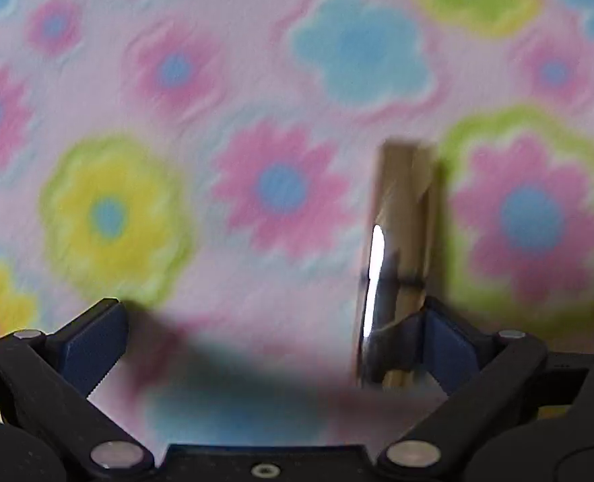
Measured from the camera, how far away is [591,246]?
0.15 meters

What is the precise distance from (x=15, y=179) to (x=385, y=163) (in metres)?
0.13

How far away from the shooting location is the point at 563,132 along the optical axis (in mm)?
150

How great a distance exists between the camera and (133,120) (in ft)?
0.52

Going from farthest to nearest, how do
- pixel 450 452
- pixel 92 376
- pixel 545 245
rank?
1. pixel 545 245
2. pixel 92 376
3. pixel 450 452

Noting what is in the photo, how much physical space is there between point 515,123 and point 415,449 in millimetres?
124

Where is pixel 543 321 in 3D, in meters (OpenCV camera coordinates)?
(0.079, 0.027, 0.146)

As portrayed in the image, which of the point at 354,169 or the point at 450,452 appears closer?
the point at 450,452

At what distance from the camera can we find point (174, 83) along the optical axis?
0.531ft

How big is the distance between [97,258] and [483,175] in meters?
0.13

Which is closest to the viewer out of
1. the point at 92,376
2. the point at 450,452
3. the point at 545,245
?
the point at 450,452

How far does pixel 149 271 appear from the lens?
15.2cm

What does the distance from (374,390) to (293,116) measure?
90 millimetres

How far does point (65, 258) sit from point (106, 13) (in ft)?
0.30

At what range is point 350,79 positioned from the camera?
16.2 cm

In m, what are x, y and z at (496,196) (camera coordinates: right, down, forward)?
(0.064, -0.013, 0.152)

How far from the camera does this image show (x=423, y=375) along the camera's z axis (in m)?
0.15

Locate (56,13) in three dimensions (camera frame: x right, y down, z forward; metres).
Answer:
(-0.094, -0.087, 0.165)

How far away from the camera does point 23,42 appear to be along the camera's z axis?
0.536ft

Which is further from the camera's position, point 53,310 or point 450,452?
point 53,310

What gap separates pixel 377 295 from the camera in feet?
0.44

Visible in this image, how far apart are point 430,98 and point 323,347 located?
0.287 ft

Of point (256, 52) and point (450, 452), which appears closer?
point (450, 452)
